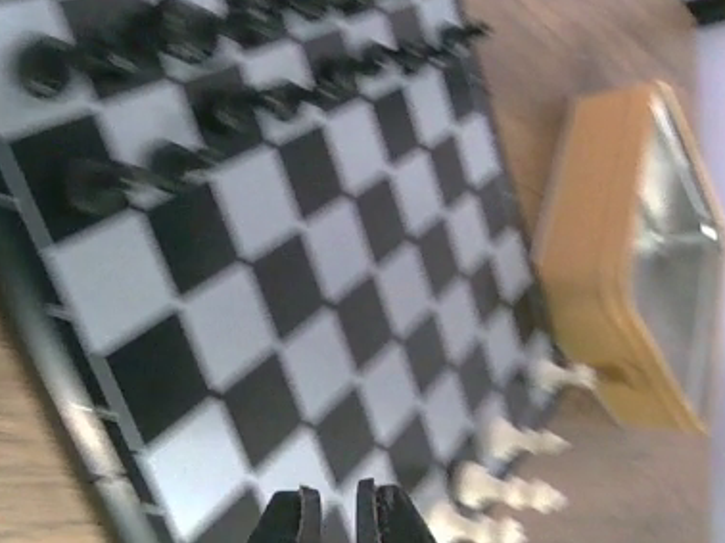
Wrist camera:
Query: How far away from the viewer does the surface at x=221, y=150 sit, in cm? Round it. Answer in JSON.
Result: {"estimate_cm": 25}
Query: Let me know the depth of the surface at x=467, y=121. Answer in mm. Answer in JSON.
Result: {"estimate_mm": 380}
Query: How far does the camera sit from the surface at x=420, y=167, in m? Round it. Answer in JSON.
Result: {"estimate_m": 0.34}
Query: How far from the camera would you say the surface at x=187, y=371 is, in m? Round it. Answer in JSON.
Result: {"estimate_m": 0.23}
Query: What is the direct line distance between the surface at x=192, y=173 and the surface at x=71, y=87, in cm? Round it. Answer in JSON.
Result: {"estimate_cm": 4}
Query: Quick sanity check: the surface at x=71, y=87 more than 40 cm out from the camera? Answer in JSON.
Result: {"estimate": false}
